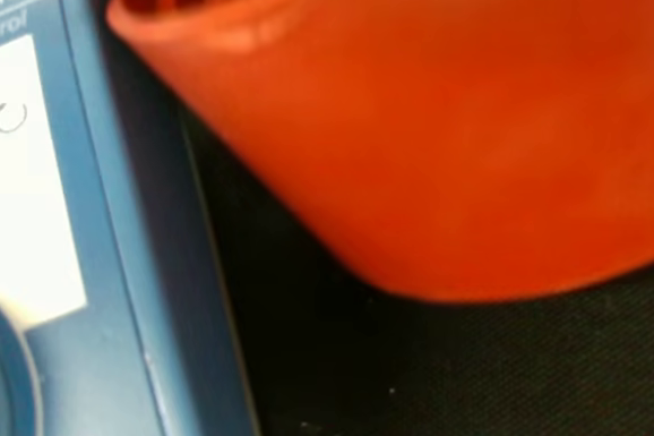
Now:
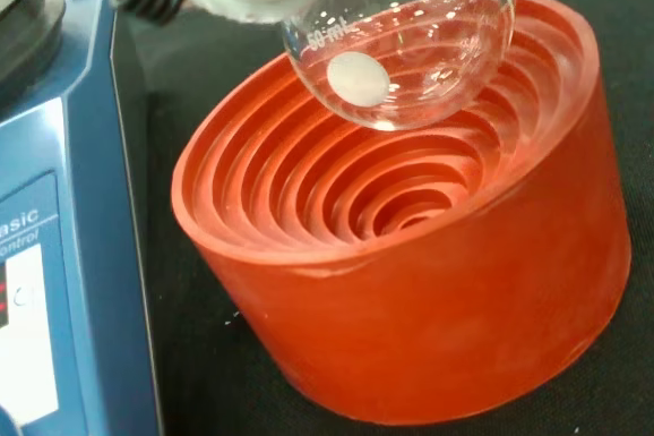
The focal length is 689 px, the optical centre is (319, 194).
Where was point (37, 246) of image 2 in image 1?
[27, 37]
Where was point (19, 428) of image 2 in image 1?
[22, 334]
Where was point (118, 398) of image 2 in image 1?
[182, 286]
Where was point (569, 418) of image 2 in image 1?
out of view
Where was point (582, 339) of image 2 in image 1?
out of view
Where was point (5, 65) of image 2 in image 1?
out of view
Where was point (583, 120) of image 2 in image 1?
out of view
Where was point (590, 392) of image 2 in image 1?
out of view
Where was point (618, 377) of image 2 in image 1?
out of view
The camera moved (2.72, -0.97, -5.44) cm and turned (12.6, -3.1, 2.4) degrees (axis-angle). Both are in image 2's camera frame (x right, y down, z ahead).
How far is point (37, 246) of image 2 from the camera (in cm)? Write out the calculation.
Match in image 1: (27, 37)
Lens distortion: small
Corrected for the turn = (27, 37) rotated by (-12.6, 3.1, -2.4) degrees = (73, 204)
Parallax in y = 204 − 246 = -42 px
Pixels from centre = 204 − 194 = 10 px
Depth = (focal length × move down − pixels from centre × move ahead) / parallax = (689 × (-0.97) − 10 × (-5.44)) / (-42) = (-668.33 − (-54.4)) / (-42) = -613.93 / (-42) = 14.6 cm
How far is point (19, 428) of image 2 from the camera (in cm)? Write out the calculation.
Match in image 1: (22, 334)
Lens distortion: small
Corrected for the turn = (22, 334) rotated by (-12.6, 3.1, -2.4) degrees = (55, 509)
Parallax in y = 509 − 428 = 81 px
Pixels from centre = 509 − 194 = 315 px
Depth = (focal length × move down − pixels from centre × move ahead) / parallax = (689 × (-0.97) − 315 × (-5.44)) / 81 = (-668.33 − (-1713.6)) / 81 = 1045.27 / 81 = 12.9 cm
